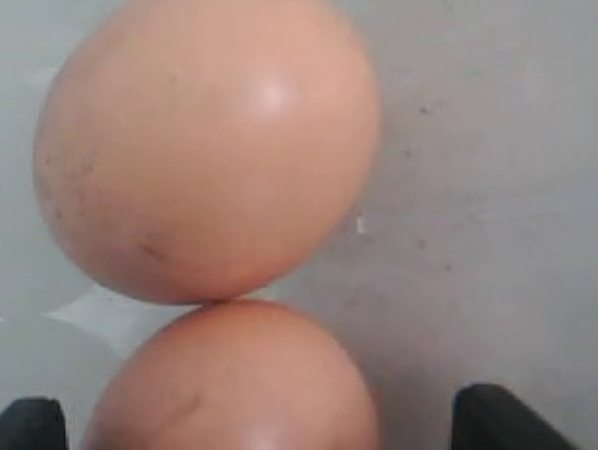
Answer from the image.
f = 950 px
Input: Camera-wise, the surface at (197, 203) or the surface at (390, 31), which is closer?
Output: the surface at (197, 203)
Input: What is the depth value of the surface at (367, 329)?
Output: 14.7 centimeters
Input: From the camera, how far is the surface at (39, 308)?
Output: 21.7 centimeters
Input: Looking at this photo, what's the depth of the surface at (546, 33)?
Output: 12.2 centimeters
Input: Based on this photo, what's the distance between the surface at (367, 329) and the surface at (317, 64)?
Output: 4.9 centimeters
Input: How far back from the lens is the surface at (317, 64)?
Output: 11.4 centimeters
